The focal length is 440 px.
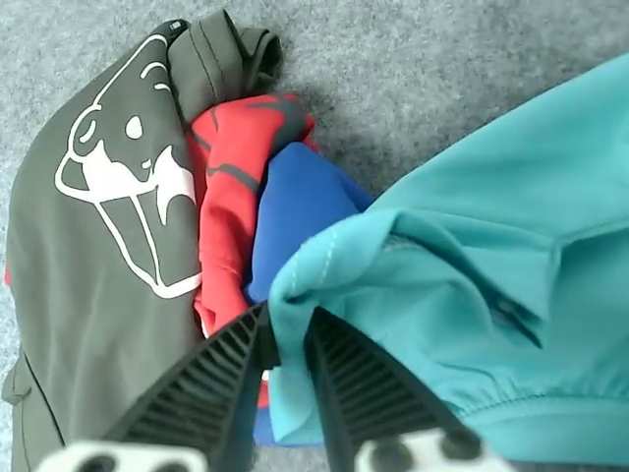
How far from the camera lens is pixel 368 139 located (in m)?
0.23

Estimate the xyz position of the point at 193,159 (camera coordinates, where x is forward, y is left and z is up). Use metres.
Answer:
(0.195, 0.052, 0.034)

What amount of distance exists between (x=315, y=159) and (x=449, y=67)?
92 millimetres

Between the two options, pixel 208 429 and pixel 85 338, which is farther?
pixel 85 338

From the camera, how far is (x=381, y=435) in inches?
3.17

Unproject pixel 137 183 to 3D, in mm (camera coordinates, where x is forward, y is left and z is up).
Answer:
(203, 80, 24)

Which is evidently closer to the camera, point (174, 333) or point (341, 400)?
point (341, 400)

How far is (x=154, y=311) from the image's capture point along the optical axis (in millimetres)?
186

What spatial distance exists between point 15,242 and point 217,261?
148 millimetres

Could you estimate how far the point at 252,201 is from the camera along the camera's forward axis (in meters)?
0.16

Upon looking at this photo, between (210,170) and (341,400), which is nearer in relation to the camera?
(341,400)

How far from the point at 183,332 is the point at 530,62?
0.20 meters

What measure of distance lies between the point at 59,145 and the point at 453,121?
193mm

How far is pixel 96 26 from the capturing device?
0.29 m

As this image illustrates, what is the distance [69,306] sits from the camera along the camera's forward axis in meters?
0.23

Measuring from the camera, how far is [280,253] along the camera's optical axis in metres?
0.16

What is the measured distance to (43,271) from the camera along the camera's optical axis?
0.23m
